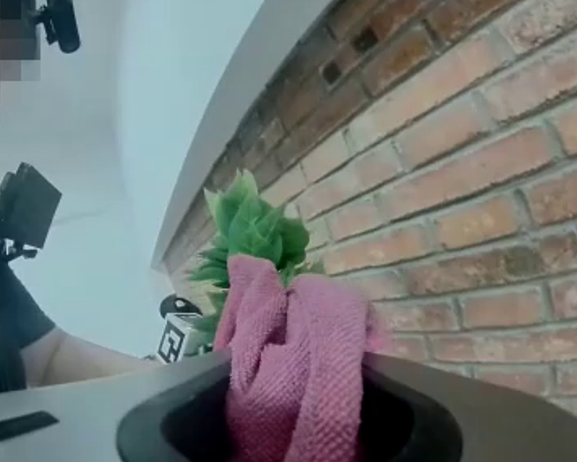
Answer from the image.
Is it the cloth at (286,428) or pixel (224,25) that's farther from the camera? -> pixel (224,25)
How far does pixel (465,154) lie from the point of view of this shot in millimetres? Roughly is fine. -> 249
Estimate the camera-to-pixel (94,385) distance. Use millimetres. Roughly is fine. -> 56
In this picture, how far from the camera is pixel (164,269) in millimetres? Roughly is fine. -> 2297
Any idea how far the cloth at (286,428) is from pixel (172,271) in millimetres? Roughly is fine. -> 2136
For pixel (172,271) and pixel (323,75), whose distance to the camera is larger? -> pixel (172,271)
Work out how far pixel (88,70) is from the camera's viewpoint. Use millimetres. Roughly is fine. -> 1569
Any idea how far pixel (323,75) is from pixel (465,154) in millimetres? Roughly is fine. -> 262
